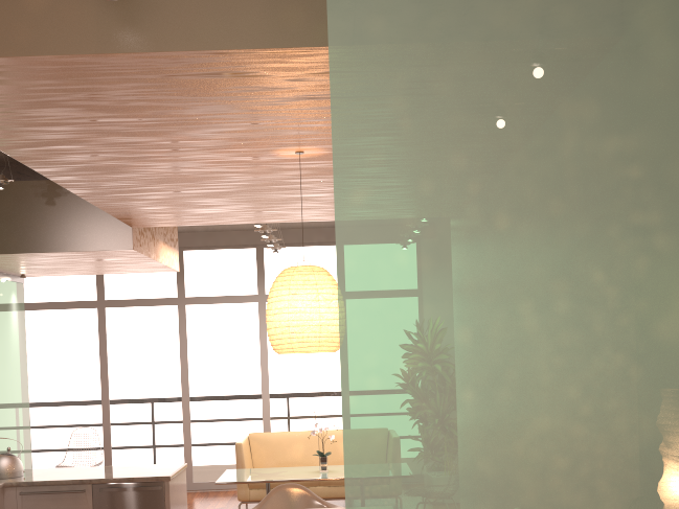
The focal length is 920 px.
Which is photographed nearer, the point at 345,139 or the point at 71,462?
the point at 345,139

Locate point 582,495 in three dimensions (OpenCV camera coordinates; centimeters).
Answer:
(55, 54, 203)

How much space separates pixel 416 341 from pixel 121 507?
505 cm

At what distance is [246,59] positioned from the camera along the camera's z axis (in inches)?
130

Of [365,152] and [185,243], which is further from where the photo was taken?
[185,243]

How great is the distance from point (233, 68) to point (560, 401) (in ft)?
6.21

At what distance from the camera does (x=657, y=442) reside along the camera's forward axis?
204 cm

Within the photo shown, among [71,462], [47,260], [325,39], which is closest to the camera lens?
[325,39]

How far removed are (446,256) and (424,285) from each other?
0.27ft

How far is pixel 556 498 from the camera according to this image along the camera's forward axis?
6.65 ft

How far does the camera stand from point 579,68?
2.12 m

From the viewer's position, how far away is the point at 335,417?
11644 mm

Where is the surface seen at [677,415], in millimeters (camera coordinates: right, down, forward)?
(762, 361, 2046)

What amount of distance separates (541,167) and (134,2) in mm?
1716

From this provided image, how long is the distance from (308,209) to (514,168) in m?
4.74

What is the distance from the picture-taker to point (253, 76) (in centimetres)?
352

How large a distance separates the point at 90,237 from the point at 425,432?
5.83 metres

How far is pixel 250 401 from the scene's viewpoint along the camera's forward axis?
11.7 meters

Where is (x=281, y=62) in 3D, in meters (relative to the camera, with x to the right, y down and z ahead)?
(-0.20, -0.67, 3.36)

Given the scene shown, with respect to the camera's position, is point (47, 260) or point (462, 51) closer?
point (462, 51)

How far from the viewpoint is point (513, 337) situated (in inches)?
81.1

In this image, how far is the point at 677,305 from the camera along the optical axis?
2069mm

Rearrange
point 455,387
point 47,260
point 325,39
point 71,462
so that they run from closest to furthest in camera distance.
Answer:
1. point 455,387
2. point 325,39
3. point 47,260
4. point 71,462
